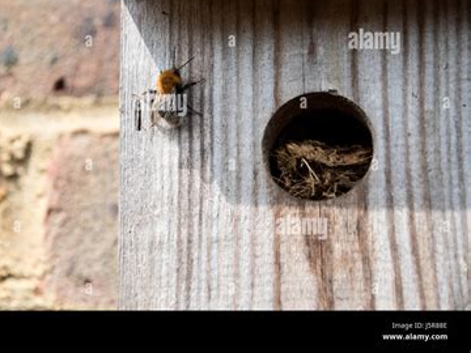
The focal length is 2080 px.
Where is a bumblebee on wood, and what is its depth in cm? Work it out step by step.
Location: (166, 100)
Endpoints: (140, 130), (192, 58)
Size in pixels = sqrt((192 - 140)^2 + (130 - 58)^2) = 89 px
Physical size ≈ 2.7 cm
Distance = focal length * physical size / size in pixels = 2080 * 2.7 / 89 = 63.1 cm
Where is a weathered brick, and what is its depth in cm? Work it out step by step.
Location: (84, 222)
Endpoints: (81, 306), (85, 134)
Size in pixels = sqrt((85 - 81)^2 + (306 - 134)^2) = 172 px
Physical size ≈ 6.1 cm
Distance = focal length * physical size / size in pixels = 2080 * 6.1 / 172 = 73.8 cm
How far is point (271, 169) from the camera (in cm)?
64.1
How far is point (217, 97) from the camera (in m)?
0.635
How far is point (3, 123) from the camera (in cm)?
75.0
